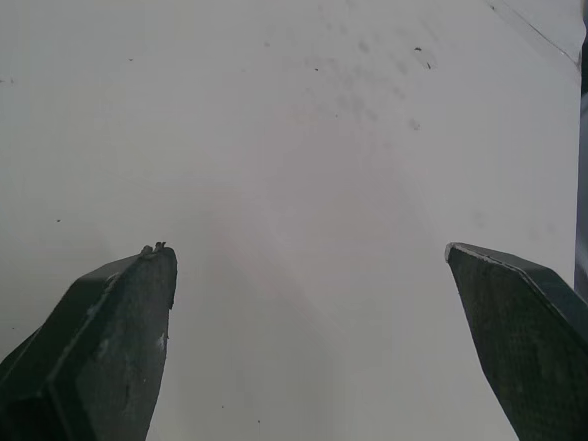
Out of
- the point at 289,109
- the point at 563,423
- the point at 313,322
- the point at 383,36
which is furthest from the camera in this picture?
the point at 383,36

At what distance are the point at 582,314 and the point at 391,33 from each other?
22.4 centimetres

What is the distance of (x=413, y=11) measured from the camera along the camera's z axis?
10.34 inches

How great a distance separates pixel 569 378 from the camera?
0.061 m

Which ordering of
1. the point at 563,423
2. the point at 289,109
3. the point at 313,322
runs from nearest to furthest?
the point at 563,423
the point at 313,322
the point at 289,109

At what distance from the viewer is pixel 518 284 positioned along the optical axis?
0.071 m

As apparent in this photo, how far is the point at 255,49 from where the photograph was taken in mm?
182

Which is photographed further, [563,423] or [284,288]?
[284,288]

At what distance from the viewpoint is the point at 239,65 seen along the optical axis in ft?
0.574

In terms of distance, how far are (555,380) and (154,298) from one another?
0.076 m

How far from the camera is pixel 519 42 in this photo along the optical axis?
1.055 feet

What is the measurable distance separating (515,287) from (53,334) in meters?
0.079

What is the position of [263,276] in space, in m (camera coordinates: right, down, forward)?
(-0.011, 0.020, 0.136)

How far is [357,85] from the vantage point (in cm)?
21.1

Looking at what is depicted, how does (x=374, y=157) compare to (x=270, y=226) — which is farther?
(x=374, y=157)

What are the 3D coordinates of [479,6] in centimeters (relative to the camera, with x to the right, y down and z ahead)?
(14.8, -17.1, 30.9)

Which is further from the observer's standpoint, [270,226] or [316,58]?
[316,58]

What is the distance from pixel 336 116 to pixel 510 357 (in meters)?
0.144

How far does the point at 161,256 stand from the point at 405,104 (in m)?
0.180

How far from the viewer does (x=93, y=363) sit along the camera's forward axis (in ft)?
0.190

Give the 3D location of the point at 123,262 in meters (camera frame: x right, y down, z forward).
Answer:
(-0.034, 0.008, 0.078)

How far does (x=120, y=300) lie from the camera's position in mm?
68

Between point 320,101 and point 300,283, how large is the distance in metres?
0.096
